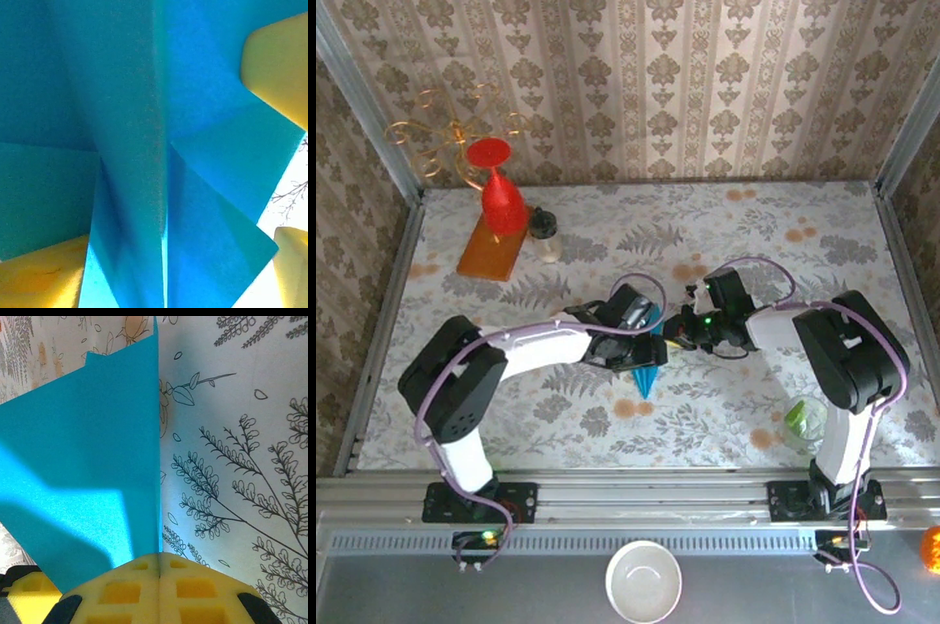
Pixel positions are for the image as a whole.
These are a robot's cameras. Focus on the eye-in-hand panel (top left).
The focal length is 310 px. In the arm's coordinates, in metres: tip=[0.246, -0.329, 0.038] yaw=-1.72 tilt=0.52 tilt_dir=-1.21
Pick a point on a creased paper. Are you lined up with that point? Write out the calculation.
Creased paper: pixel (129, 99)
Spot straight below the gripper: (194, 244)
Offset right in the picture: about -0.018 m
Offset up in the picture: about 0.045 m
Picture right, in the arm's axes = (cos(yaw), sin(yaw)) = (cos(-1.72), sin(-1.72)) = (-0.149, -0.989)
Picture up, in the arm's axes = (-sin(yaw), cos(yaw)) = (0.989, -0.149)
Move = offset right * picture right + offset up * picture up = -0.018 * (-0.149, -0.989) + 0.045 * (0.989, -0.149) = (0.047, 0.011) m
Target = tip + move = (0.246, -0.329) + (0.047, 0.011) = (0.293, -0.318) m
Length of the move = sqrt(0.047^2 + 0.011^2) = 0.048 m
Lined up (within 0.02 m)? 0.048 >= 0.02, so no
